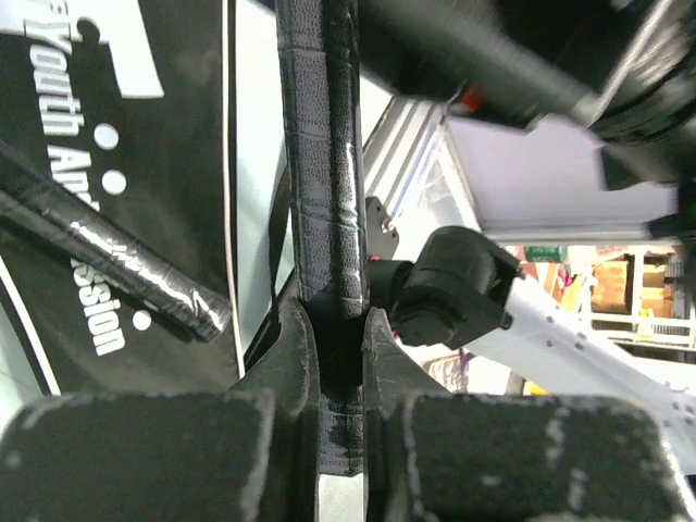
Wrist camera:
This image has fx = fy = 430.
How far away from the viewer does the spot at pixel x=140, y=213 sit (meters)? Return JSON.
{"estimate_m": 0.242}

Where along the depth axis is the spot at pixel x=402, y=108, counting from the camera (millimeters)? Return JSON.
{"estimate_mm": 500}

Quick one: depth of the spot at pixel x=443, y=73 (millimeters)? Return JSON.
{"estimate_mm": 151}

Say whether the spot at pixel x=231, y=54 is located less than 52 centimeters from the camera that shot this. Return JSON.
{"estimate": true}

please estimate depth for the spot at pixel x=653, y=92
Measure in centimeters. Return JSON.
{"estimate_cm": 15.4}

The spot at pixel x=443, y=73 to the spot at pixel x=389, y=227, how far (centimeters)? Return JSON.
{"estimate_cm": 30.2}

